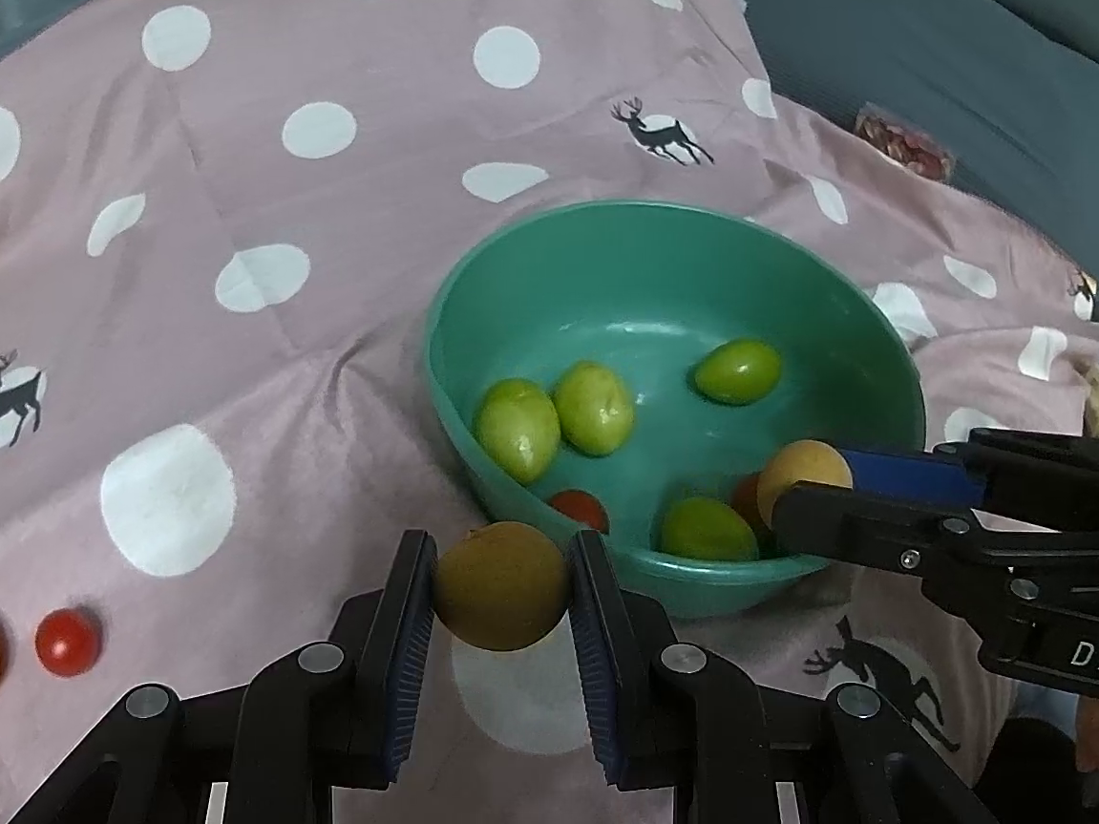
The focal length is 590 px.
Input: If you nudge a selection box from the tomato at pixel <65, 637> to the brownish-yellow round fruit at pixel <505, 585> on this image using arrow keys, do you press left or right?
1) left 2) right
Output: 2
Input: A helper must lay a rope straight from the camera to one object. Which requires the longest rope, the tomato at pixel <65, 637> or the brownish-yellow round fruit at pixel <505, 585>?
1) the tomato 2) the brownish-yellow round fruit
Output: 1
Input: To carry the brownish-yellow round fruit at pixel <505, 585> over to the tomato at pixel <65, 637>, should the arm head toward the left side of the frame?
1) yes 2) no
Output: 1
